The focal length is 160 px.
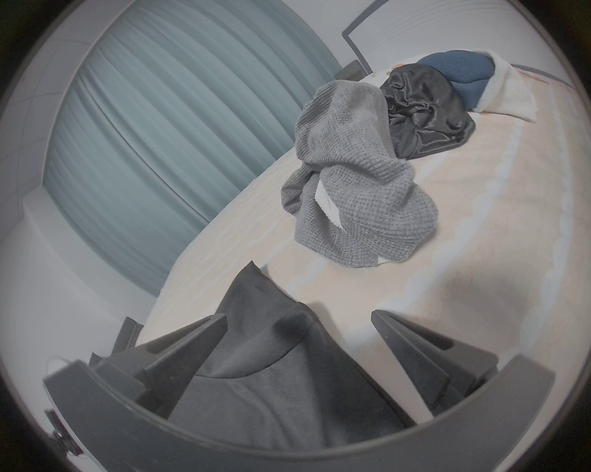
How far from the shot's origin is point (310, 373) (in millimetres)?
83

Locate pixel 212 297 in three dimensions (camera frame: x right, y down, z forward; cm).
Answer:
(-15.1, 11.2, 25.9)

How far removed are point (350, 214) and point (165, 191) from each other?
1.575m

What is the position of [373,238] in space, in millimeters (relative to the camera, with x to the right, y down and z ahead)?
(53, 1, 101)

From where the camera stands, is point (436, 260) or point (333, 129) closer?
point (436, 260)

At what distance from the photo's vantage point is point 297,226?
168 mm

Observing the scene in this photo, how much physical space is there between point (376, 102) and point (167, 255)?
199.5 cm

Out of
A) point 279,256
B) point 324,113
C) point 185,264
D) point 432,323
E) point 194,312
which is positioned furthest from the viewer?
point 185,264

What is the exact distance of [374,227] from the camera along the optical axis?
9.3cm

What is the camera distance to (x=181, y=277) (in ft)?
1.830

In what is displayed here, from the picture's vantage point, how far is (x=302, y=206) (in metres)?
0.178

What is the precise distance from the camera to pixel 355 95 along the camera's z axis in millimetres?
121

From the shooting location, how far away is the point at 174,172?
1048mm

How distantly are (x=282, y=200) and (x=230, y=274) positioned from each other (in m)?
0.162

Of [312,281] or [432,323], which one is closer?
[432,323]

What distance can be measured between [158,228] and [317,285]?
1.755 metres

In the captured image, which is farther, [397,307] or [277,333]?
[277,333]

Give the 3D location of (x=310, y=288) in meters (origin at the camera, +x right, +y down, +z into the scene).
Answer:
(0.014, 0.048, 0.144)

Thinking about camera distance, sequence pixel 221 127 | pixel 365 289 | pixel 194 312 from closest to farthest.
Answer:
pixel 365 289, pixel 194 312, pixel 221 127

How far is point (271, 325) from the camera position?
0.123m

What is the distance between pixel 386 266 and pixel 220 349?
0.180 m

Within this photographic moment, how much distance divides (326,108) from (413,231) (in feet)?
0.502

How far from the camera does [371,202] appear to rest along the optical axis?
93mm
